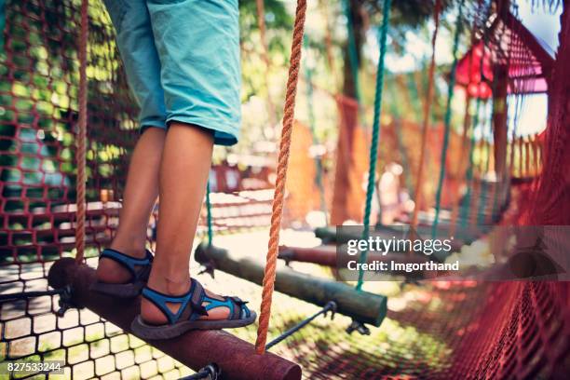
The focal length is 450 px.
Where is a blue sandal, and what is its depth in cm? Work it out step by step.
Location: (191, 313)
Edges: (132, 321), (253, 311)
Apparent size = √((253 - 132)² + (321 - 311)²) = 121 px
Real size ≈ 20.2 cm
Distance from the camera = focal length · real size / apparent size = 450 · 20.2 / 121 = 75.1 cm
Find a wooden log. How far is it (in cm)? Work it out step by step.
Location: (301, 286)
Edges: (196, 251), (385, 312)
Apparent size = √((385 - 196)² + (312 - 251)²) = 199 px
Real size ≈ 48.9 cm
Distance from the camera = focal length · real size / apparent size = 450 · 48.9 / 199 = 110.6 cm
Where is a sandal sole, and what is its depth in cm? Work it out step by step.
Location: (185, 327)
Edges: (132, 332), (254, 320)
Apparent size = √((254 - 132)² + (332 - 320)²) = 123 px
Real size ≈ 20.0 cm
Distance from the camera = focal length · real size / apparent size = 450 · 20.0 / 123 = 73.2 cm
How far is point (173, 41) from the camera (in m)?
0.75
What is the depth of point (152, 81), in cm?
91.2
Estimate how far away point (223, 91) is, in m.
0.76
